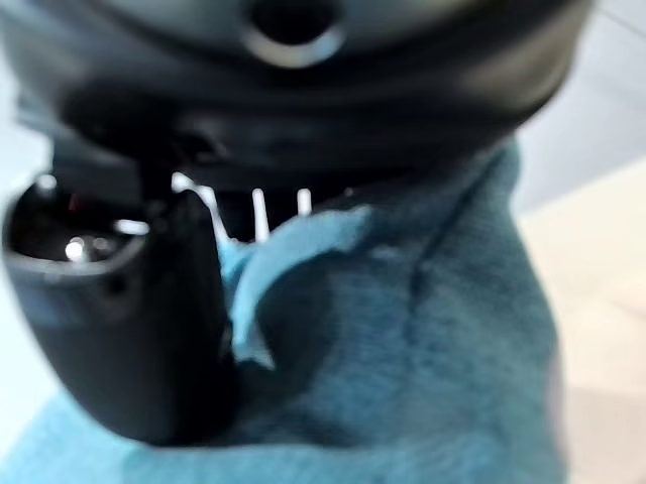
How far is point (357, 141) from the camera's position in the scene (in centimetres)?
5.4

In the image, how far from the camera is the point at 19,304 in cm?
6.0

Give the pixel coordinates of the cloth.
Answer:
(424, 332)

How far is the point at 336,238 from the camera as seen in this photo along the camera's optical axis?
80 millimetres

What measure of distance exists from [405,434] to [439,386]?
1.3 centimetres

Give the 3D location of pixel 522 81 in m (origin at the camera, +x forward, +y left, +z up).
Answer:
(0.054, -0.036, 0.030)

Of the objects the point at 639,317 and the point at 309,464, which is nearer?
the point at 309,464

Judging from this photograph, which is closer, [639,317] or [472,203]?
[472,203]

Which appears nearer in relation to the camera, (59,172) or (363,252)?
(59,172)

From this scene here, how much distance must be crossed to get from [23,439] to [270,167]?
0.487ft

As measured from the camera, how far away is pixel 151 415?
6.2 cm

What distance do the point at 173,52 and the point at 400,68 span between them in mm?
35

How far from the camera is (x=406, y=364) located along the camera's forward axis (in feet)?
0.207

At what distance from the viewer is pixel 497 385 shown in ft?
0.214

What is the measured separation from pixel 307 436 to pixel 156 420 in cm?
3.2

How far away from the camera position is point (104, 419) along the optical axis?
6.4 cm

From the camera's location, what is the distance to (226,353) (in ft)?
0.236

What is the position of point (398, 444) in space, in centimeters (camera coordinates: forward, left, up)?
(6.0, -1.5, -3.8)
